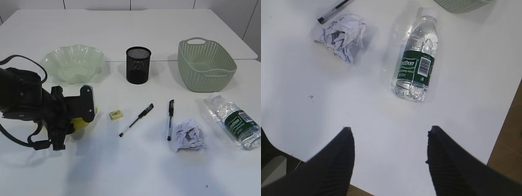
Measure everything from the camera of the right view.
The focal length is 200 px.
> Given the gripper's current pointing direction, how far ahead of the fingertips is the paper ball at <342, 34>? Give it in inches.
9.1 inches
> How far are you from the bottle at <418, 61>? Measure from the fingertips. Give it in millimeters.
242 millimeters
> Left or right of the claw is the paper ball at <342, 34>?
Left
